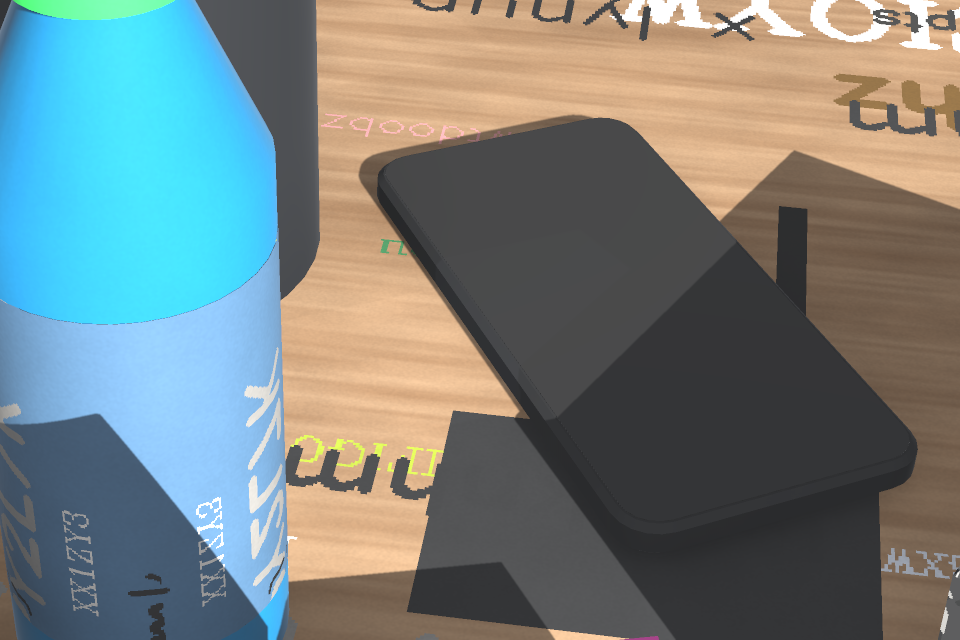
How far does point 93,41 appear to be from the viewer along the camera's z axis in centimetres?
31.2

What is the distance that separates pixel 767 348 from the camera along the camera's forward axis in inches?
18.26

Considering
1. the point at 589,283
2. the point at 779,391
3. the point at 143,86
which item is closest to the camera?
the point at 143,86

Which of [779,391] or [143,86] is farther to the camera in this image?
[779,391]

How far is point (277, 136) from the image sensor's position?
18.09 inches

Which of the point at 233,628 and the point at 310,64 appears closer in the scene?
the point at 233,628

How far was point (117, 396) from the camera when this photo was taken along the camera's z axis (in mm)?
337

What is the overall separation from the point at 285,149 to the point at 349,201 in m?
0.057

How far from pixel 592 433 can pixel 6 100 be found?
0.163 m

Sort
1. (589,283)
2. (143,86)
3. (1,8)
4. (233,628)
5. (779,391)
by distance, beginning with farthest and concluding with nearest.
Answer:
(589,283) → (779,391) → (1,8) → (233,628) → (143,86)

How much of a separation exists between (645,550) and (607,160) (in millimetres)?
135

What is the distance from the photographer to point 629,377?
45.4 cm

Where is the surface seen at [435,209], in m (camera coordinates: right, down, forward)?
(-0.011, -0.027, 0.504)

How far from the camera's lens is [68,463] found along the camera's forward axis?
0.347 meters

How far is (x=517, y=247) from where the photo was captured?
492 millimetres

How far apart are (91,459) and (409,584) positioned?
8.9cm

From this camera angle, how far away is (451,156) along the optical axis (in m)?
0.523

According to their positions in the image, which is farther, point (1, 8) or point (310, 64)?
point (310, 64)

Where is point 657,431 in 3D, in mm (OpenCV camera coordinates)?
(37, 23, 439)

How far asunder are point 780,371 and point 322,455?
0.102 metres

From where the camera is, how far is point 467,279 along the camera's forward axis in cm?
48.1

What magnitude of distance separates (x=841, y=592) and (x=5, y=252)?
0.599 ft

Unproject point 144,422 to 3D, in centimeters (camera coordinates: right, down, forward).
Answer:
(-5.5, 1.7, 34.1)
